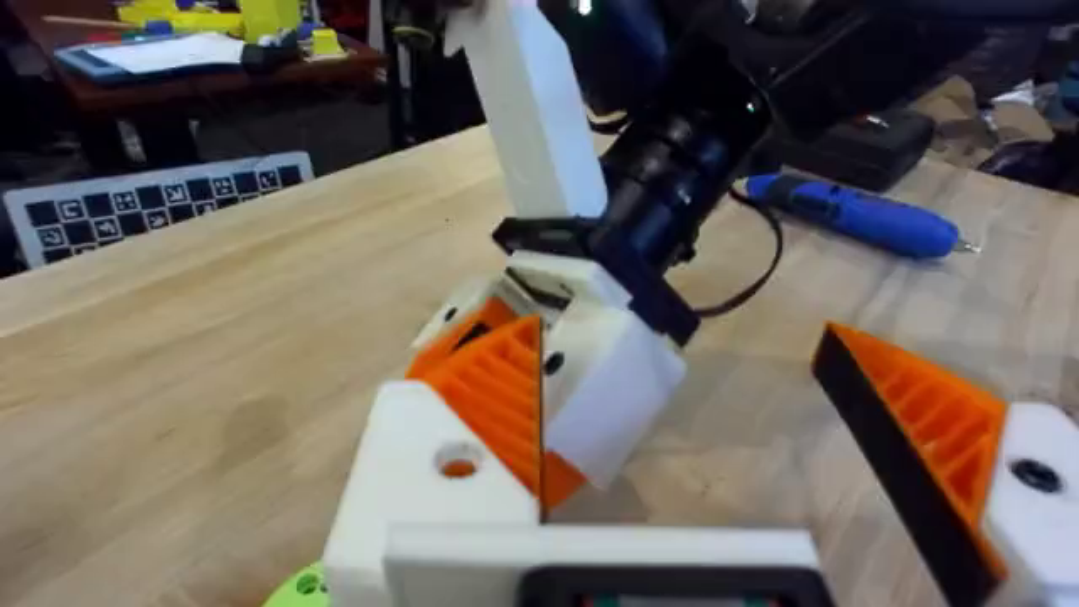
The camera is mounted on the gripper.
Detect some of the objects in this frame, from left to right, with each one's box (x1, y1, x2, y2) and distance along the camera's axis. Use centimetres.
1. blue clipboard: [54, 34, 243, 86], 127.8 cm
2. white paper: [86, 32, 244, 74], 137.4 cm
3. black case: [762, 110, 936, 192], 71.4 cm

